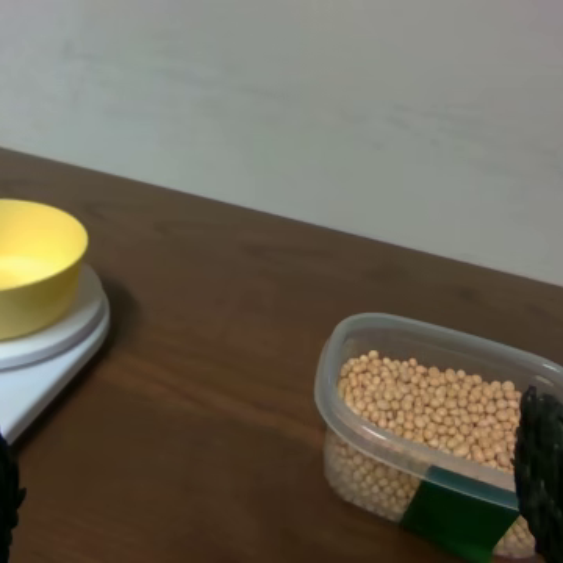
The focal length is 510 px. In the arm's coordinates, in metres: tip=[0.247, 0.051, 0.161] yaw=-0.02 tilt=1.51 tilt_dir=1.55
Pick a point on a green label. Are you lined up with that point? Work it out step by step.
Green label: pixel (460, 510)
Spot straight below the gripper: below the picture
Error right in the picture ≈ 0.117 m
Error up in the picture ≈ 0.092 m
Picture right, in the arm's axes = (cos(yaw), sin(yaw)) = (cos(-0.02), sin(-0.02)) = (1.000, -0.020)
Picture up, in the arm's axes = (-sin(yaw), cos(yaw)) = (0.020, 1.000)
Move = error right · picture right + error up · picture up = 0.117 · (1.000, -0.020) + 0.092 · (0.020, 1.000) = (0.119, 0.090) m
Target = tip + move = (0.247, 0.051) + (0.119, 0.090) = (0.366, 0.141) m
Distance to move = √(0.119² + 0.090²) = 0.149 m
Lined up (within 0.02 m)? 0.149 ≥ 0.02, so no
